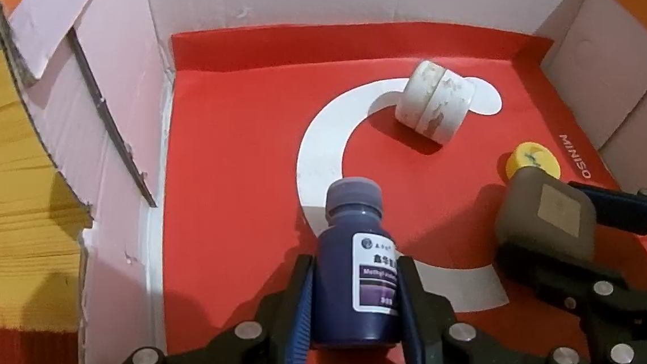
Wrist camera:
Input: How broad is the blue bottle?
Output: 2.5 centimetres
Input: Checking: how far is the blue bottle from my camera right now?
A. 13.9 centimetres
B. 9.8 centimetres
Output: B. 9.8 centimetres
